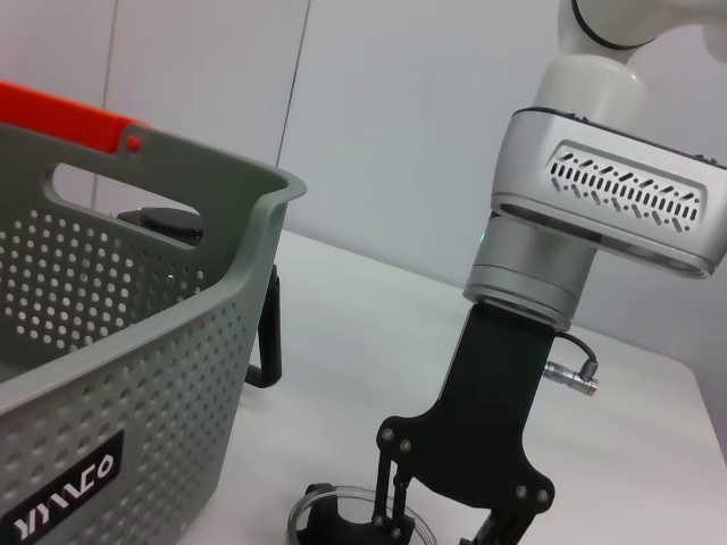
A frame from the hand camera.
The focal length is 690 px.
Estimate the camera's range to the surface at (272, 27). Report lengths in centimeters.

84.3cm.

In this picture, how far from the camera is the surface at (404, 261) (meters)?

0.927m.

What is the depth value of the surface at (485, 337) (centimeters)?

32.0cm.

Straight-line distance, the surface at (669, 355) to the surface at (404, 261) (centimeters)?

34.7cm.

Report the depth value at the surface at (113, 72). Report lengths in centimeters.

58.8cm.

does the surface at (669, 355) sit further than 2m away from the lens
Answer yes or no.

No.

